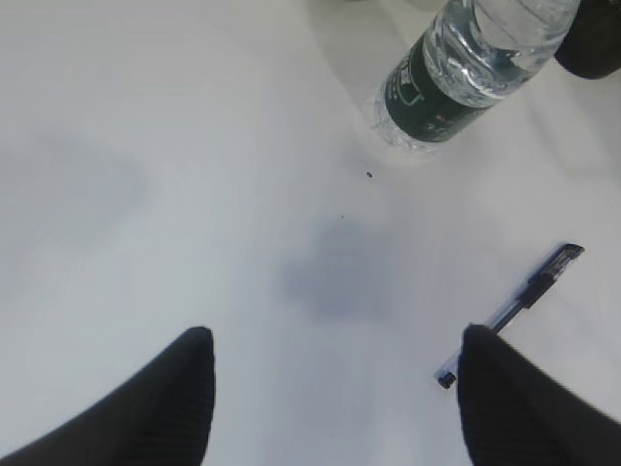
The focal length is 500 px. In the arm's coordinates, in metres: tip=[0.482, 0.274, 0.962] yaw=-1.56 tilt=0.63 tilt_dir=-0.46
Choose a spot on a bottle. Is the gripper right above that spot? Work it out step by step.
Bottle: at (482, 48)
Spot straight below the gripper: (231, 337)
Error right in the image ≈ 0.099 m
Error up in the image ≈ 0.140 m
Image right, in the arm's axes = (cos(yaw), sin(yaw)) = (cos(-1.56), sin(-1.56)) = (0.011, -1.000)
Image up, in the arm's axes = (-sin(yaw), cos(yaw)) = (1.000, 0.011)
Move = error right × image right + error up × image up = 0.099 × (0.011, -1.000) + 0.140 × (1.000, 0.011) = (0.141, -0.097) m
Target = tip + move = (0.482, 0.274) + (0.141, -0.097) = (0.623, 0.177) m
Length of the move = √(0.141² + (-0.097)²) = 0.171 m
Lined up (within 0.02 m)? 0.171 ≥ 0.02, so no
